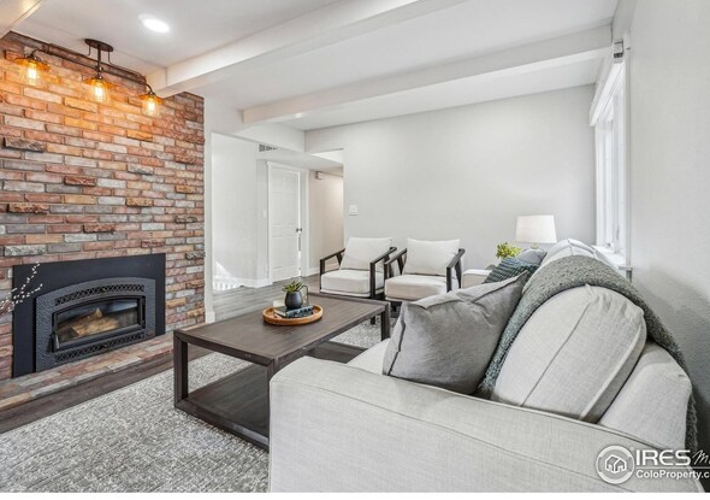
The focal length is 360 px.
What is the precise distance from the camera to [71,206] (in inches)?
110

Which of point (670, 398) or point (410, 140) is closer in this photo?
point (670, 398)

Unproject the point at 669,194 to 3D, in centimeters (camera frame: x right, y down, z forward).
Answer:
(116, -20, 131)

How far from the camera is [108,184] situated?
3.03 metres

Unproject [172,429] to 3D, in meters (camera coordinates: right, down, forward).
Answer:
(-0.90, 0.89, 1.80)

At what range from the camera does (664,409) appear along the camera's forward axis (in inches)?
26.1

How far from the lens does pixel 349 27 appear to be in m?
2.21

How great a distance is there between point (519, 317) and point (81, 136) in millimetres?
3375

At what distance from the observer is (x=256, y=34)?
8.49 ft

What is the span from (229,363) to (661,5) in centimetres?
306

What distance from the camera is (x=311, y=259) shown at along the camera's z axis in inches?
290

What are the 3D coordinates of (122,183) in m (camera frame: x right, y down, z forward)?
(-2.00, -0.57, 3.12)

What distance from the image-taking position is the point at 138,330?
3224mm

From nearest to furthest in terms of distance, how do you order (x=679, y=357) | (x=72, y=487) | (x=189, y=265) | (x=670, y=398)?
1. (x=670, y=398)
2. (x=679, y=357)
3. (x=72, y=487)
4. (x=189, y=265)

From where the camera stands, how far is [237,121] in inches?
168

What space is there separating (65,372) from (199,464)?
1695 mm

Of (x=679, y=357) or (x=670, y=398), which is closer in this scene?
(x=670, y=398)

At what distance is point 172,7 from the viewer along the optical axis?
7.55ft

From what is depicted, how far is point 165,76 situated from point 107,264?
1.70 m

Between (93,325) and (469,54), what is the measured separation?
12.4 ft

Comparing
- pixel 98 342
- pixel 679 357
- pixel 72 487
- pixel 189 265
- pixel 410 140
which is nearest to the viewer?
pixel 679 357

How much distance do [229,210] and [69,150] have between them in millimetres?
3470
